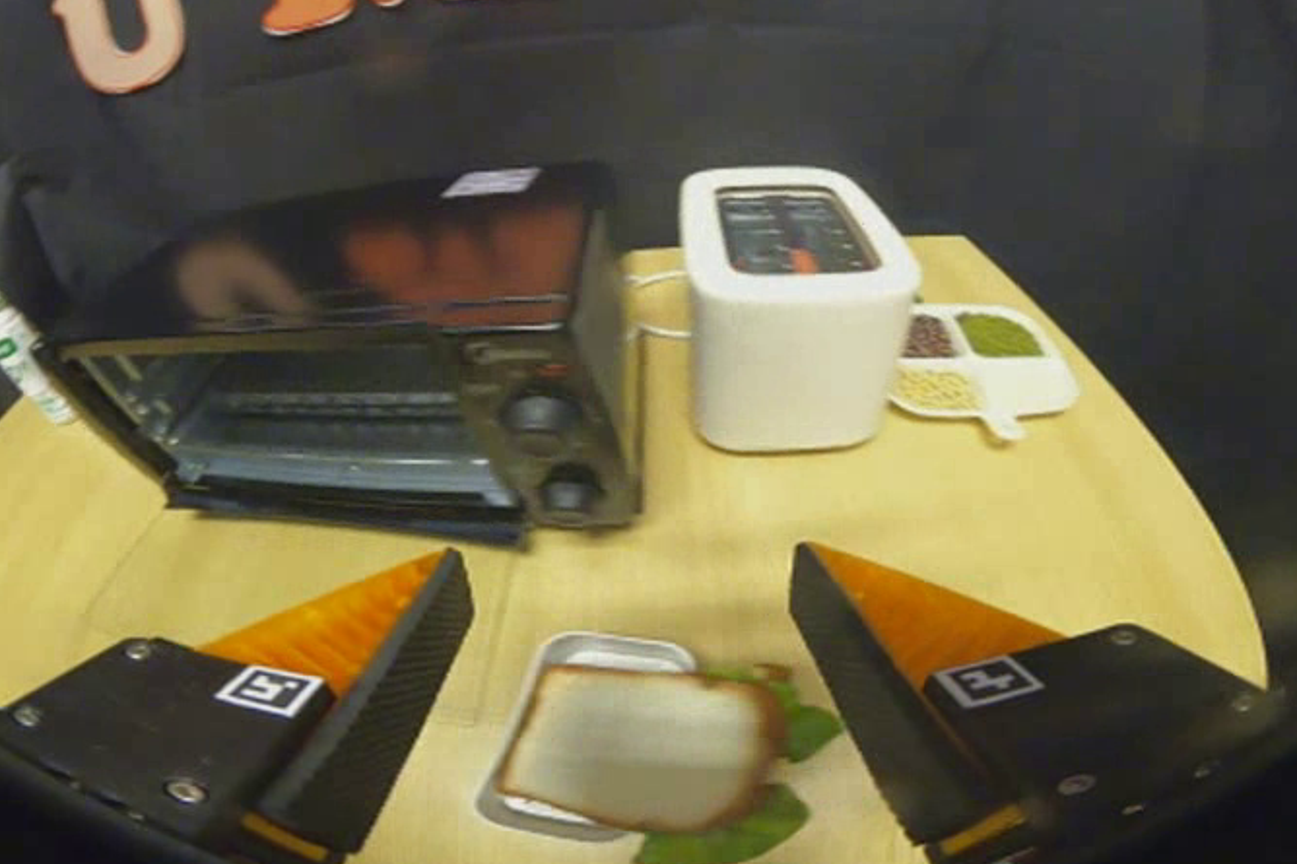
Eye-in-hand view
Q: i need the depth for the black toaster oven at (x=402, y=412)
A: 0.419 m
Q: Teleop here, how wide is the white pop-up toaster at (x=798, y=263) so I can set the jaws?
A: 0.120 m
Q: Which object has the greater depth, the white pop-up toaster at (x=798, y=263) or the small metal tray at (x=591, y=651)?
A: the white pop-up toaster
